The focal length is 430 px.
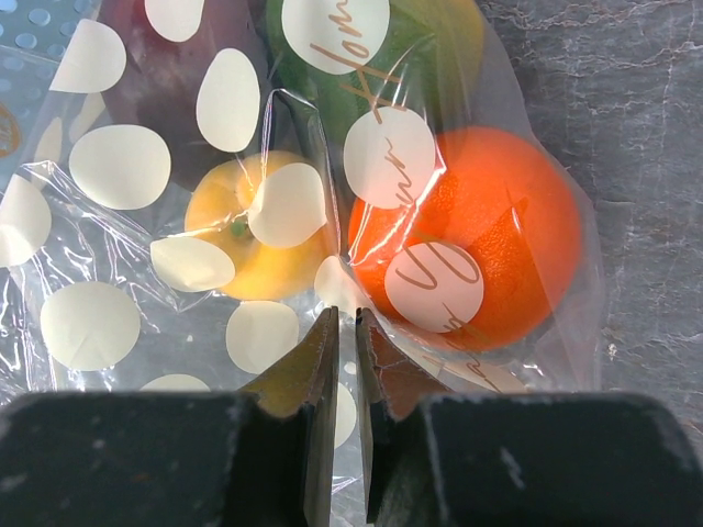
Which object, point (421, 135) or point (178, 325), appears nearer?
point (421, 135)

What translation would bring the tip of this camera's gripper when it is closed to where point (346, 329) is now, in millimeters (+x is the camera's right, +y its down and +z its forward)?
(0, 6, 0)

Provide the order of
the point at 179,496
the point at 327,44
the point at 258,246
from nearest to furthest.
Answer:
the point at 179,496, the point at 327,44, the point at 258,246

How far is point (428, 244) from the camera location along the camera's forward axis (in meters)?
0.125

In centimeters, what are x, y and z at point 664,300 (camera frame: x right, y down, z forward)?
(11.8, 1.3, 16.0)

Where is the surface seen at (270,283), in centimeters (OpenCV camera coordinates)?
(-2.8, 0.7, 14.9)

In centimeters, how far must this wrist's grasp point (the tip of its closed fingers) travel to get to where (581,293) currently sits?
9.3

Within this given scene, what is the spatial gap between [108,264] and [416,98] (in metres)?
0.110

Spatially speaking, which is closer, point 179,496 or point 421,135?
point 179,496

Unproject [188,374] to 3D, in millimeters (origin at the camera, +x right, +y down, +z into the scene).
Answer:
(-58, 39, 152)

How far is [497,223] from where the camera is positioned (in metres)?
0.121

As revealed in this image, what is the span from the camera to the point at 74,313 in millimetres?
137

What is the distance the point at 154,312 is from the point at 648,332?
18.2 cm

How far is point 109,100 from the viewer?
0.453 feet

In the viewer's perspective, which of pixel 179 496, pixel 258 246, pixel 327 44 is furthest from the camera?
pixel 258 246

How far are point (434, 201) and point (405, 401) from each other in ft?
0.218

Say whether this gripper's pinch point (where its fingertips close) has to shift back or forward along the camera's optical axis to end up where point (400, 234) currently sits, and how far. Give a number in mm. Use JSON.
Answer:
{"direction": "back", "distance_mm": 22}

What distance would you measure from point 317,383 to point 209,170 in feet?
0.274

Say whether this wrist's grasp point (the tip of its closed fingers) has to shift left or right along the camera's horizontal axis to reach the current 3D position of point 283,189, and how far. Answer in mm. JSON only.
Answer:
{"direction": "left", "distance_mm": 19}

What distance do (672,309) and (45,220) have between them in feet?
0.722

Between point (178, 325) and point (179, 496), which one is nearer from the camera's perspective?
point (179, 496)

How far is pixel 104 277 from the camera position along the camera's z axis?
14.0cm

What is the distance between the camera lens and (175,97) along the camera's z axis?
0.136 m

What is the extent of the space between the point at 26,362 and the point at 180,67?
0.355 ft

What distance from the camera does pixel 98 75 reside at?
0.139 metres

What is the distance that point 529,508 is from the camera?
0.029 meters

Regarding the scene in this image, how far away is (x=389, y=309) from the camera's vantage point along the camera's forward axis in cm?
13.3
